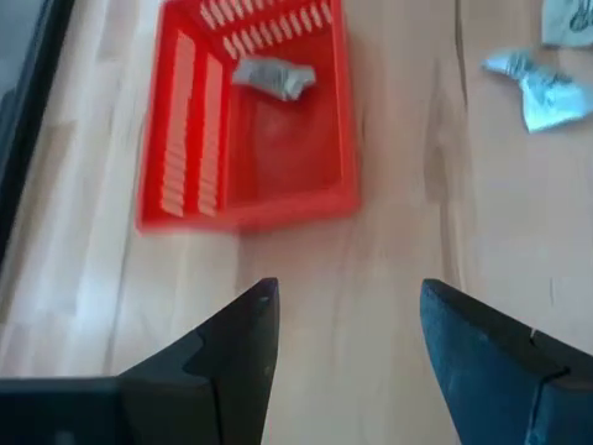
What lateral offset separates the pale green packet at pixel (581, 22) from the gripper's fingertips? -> 11.6 centimetres right
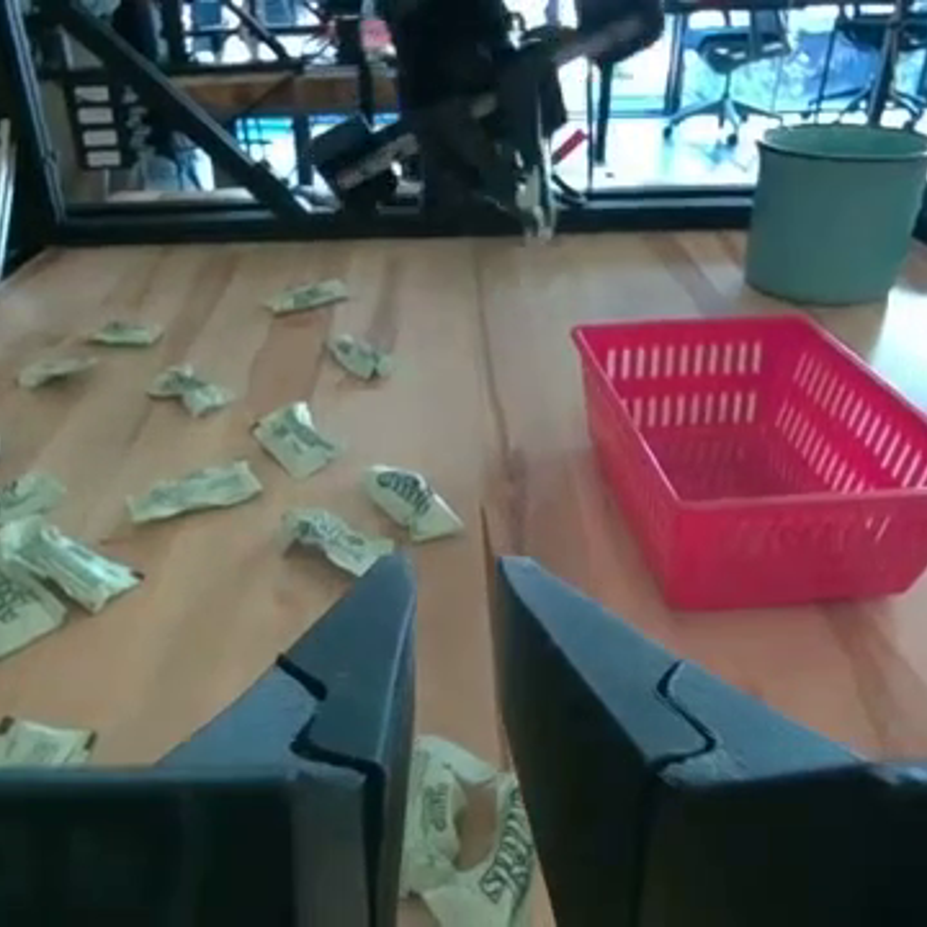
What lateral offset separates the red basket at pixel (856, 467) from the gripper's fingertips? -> 17.9 centimetres right
